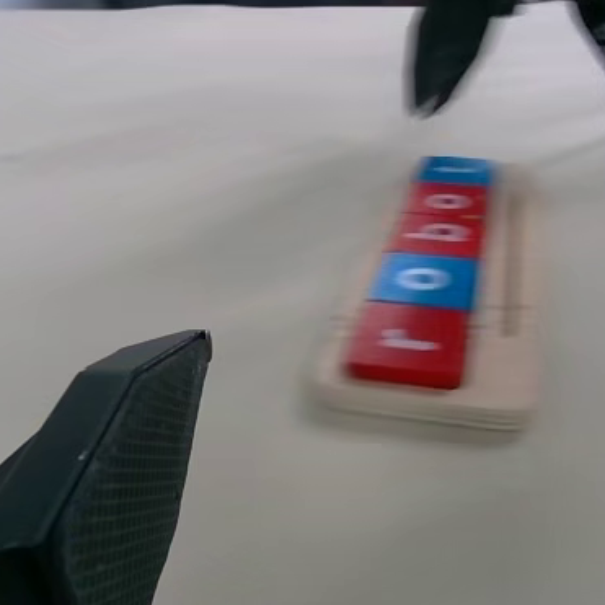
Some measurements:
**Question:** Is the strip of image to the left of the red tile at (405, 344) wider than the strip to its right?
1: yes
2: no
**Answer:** 1

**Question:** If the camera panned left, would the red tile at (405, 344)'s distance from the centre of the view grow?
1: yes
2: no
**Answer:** 1

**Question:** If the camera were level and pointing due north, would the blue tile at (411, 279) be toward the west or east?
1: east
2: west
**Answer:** 1

